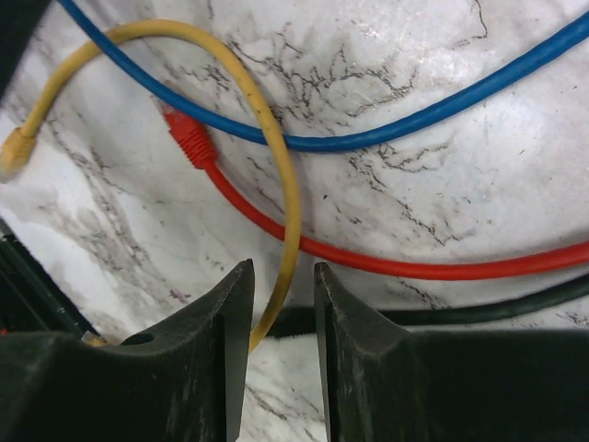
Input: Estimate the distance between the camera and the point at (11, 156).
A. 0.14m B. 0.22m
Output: B.
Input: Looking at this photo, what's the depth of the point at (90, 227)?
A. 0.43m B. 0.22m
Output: B.
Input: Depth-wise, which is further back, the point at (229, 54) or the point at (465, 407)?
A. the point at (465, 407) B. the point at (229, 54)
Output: B.
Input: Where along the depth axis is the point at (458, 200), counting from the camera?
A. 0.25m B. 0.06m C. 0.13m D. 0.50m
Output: C.
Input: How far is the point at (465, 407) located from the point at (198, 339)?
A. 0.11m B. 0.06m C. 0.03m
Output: B.
